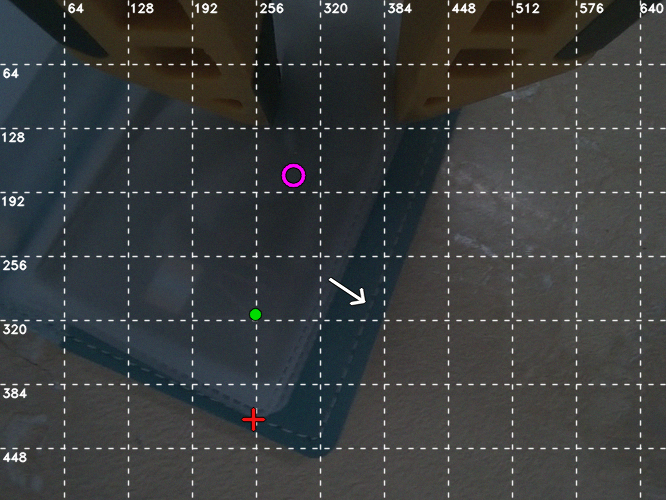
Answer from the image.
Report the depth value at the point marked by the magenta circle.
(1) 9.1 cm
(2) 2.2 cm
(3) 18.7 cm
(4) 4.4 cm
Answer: (1)
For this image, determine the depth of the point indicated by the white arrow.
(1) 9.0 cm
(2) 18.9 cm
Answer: (1)
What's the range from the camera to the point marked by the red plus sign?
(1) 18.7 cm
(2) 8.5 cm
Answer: (2)
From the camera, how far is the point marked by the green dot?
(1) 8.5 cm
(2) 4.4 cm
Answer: (1)
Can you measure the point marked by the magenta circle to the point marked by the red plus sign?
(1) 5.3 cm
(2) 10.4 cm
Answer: (1)
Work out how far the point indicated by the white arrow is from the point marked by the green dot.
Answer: 2.3 cm
